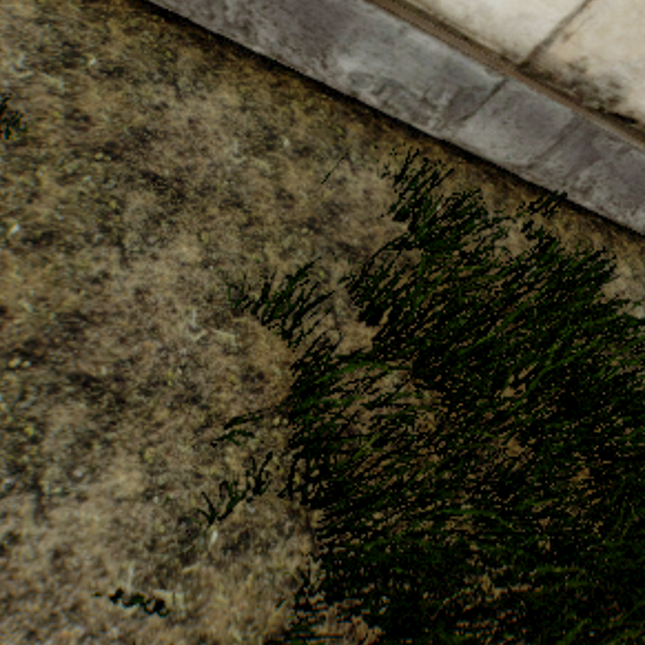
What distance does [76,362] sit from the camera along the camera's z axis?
295 centimetres

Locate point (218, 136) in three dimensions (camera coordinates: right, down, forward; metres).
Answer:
(-0.52, -0.96, 3.68)

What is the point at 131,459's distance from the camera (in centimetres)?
290

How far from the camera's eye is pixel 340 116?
13.6ft

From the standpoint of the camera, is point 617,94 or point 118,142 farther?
point 617,94

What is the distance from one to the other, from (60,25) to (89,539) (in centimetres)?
233

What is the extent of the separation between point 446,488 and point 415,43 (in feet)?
7.40

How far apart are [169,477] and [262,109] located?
6.51 feet

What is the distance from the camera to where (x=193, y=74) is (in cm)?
378

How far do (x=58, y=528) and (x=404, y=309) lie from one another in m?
1.81

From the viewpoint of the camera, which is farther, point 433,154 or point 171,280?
point 433,154

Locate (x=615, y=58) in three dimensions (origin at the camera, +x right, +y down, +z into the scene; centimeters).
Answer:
(162, -146, 356)

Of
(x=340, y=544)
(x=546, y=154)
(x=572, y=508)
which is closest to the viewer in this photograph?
(x=340, y=544)

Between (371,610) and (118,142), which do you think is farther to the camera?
(118,142)

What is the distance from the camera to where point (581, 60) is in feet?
11.8

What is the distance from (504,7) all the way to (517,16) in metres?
0.09

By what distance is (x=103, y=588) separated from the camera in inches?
107

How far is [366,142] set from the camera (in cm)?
416

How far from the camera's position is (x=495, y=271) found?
422cm

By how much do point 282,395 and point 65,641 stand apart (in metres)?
1.12

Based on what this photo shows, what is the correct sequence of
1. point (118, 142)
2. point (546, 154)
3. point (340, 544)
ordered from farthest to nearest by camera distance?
point (546, 154)
point (118, 142)
point (340, 544)

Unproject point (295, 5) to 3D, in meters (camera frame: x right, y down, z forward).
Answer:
(-0.14, -1.63, 3.51)

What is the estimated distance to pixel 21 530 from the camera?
2.67m
